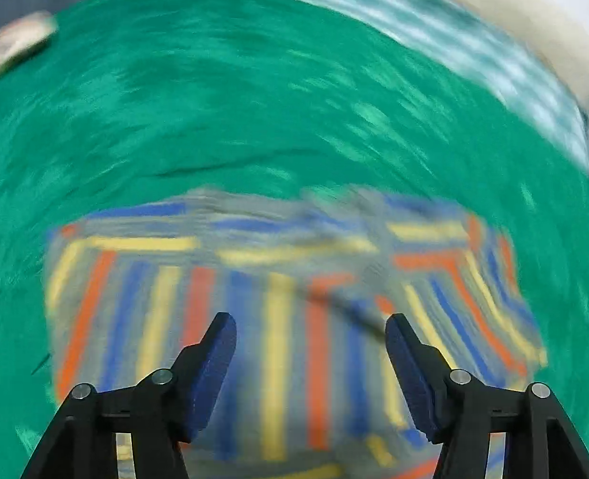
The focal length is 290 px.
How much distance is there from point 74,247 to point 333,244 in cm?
20.0

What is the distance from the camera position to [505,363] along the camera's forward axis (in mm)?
190

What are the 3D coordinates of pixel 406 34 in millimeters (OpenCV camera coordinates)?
(369, -693, 766)

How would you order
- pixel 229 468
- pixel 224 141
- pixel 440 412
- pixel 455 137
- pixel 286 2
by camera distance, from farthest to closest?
1. pixel 286 2
2. pixel 455 137
3. pixel 224 141
4. pixel 229 468
5. pixel 440 412

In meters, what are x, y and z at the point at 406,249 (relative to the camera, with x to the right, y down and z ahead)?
(0.094, 0.009, 0.236)

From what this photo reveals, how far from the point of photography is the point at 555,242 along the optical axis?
0.308 metres

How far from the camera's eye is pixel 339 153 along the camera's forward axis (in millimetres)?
296

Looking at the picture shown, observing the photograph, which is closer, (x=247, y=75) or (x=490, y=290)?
(x=490, y=290)

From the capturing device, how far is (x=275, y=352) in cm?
17.0

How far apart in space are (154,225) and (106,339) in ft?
0.292

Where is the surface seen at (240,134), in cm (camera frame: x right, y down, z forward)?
(-5.7, -10.8, 28.9)

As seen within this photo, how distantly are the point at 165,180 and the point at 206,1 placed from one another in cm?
77.3

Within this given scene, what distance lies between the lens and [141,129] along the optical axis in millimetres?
272

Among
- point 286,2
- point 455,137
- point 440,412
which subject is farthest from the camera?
point 286,2

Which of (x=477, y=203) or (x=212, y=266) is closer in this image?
(x=212, y=266)

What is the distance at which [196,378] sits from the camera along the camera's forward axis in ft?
0.255

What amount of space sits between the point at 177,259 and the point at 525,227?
1.331 ft

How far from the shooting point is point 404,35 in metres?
0.753

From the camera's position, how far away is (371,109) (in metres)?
0.371

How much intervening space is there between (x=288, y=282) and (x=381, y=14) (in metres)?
1.163

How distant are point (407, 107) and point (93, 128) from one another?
1.430ft

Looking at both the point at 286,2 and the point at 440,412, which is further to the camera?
the point at 286,2

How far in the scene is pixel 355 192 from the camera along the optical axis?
260 millimetres
